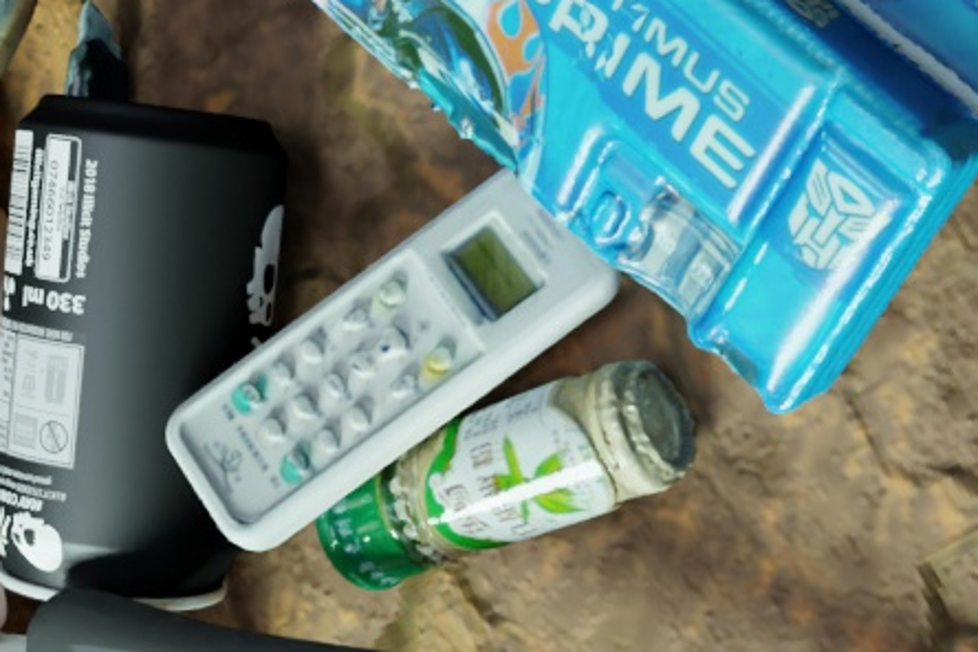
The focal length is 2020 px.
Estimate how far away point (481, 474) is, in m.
0.548
